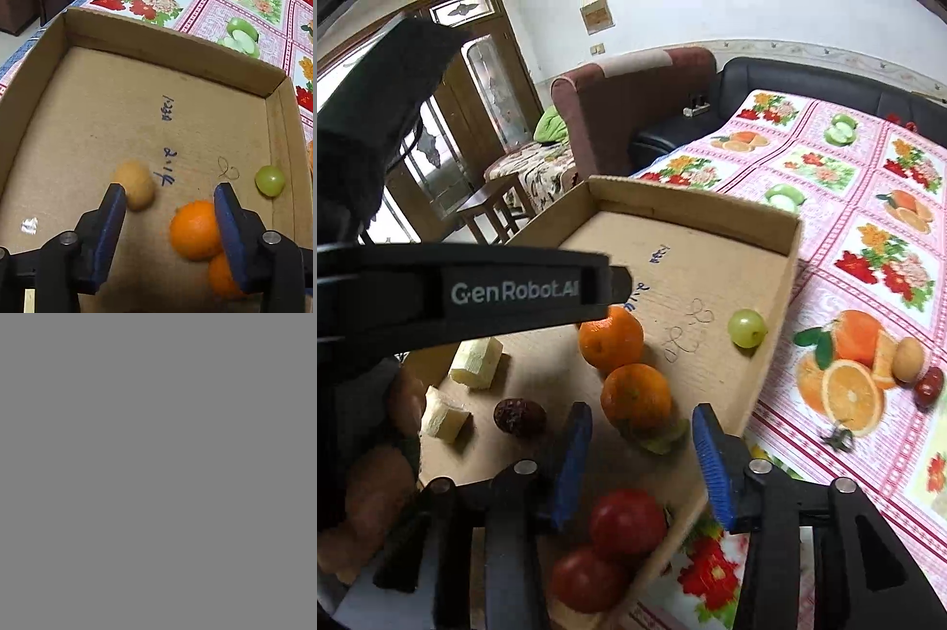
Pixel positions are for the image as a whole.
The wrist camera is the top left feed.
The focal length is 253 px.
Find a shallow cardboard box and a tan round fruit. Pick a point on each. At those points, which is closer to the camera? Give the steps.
Shallow cardboard box: pixel (174, 48), depth ≈ 20.0 cm
Tan round fruit: pixel (135, 183), depth ≈ 14.3 cm
Compare the depths: 14.3 < 20.0
Closer to the camera: tan round fruit
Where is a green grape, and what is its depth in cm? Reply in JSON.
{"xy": [270, 180], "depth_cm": 16.9}
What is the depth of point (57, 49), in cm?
18.5
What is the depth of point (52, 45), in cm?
17.5
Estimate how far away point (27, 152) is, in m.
0.151
